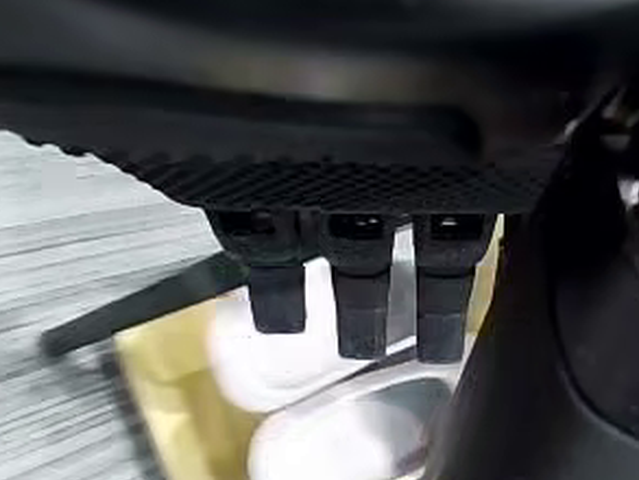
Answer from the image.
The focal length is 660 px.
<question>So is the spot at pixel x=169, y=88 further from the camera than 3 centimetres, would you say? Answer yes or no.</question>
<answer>Yes.</answer>
